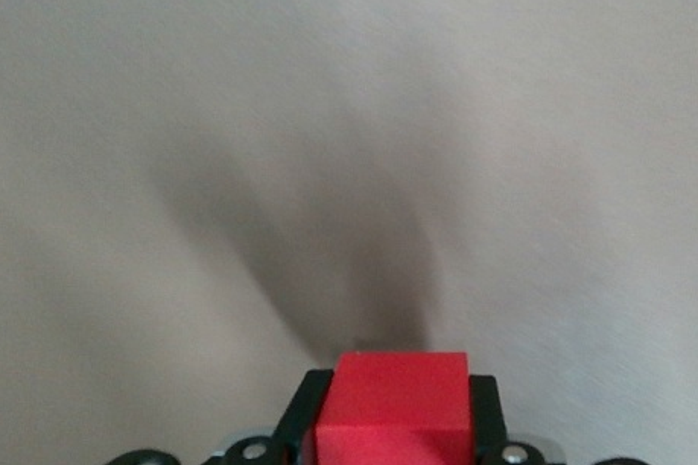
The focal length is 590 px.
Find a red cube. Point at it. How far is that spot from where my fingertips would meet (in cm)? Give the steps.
Where the fingertips would meet: pixel (399, 432), depth ≈ 16.4 cm
Red cube: pixel (396, 415), depth ≈ 13.2 cm
Forward = object depth - fingertip depth = 13.2 - 16.4 = -3.2 cm
Right of the fingertips ≈ 0.1 cm
Down from the fingertips ≈ -1.6 cm
Total distance = √(forward² + right² + down²) = √((-3.2)² + 0.1² + (-1.6)²) = 3.6 cm
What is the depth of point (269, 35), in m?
0.17
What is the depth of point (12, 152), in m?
0.18
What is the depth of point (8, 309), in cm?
18.6
